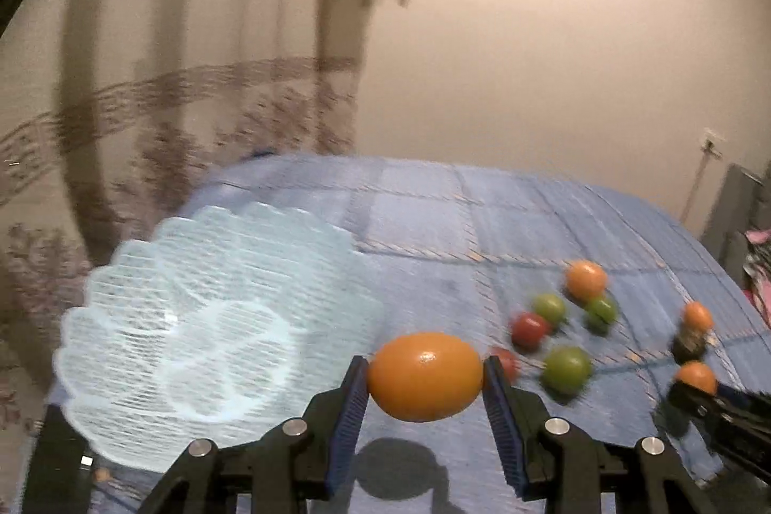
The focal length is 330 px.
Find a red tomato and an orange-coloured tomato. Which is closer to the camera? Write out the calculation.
Red tomato: pixel (529, 329), depth ≈ 22.7 cm
Orange-coloured tomato: pixel (422, 377), depth ≈ 10.7 cm
Comparison: 10.7 < 22.7
Closer to the camera: orange-coloured tomato
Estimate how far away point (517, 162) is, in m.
1.14
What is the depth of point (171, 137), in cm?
32.4
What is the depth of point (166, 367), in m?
0.17
